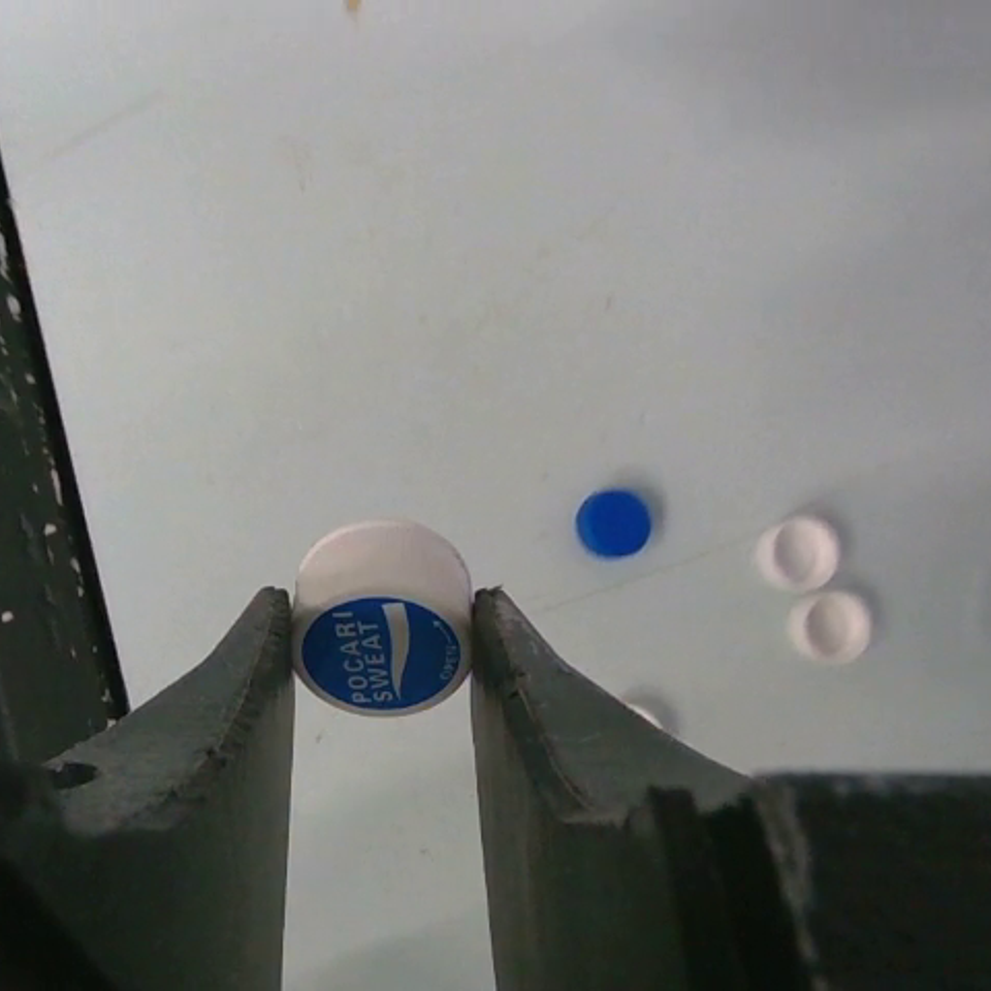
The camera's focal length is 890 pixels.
Query: If the white bottle cap at x=385, y=587 and the blue cap at x=616, y=525 swapped places, on which side of the blue cap at x=616, y=525 would the white bottle cap at x=385, y=587 then be in the image, right or left?
Result: Right
Query: From the camera's view, the white bottle cap at x=385, y=587 is not on which side of the blue cap at x=616, y=525: right or left?
Result: Right
Query: Of the statements the blue cap at x=616, y=525 is nearer or the white bottle cap at x=385, y=587 is nearer, regarding closeness to the lens, which one holds?
Result: The white bottle cap is nearer
Query: Suppose a cable pulls the white bottle cap at x=385, y=587 and the blue cap at x=616, y=525 toward the lens at the same speed. Does the white bottle cap at x=385, y=587 arrive first?
Result: Yes
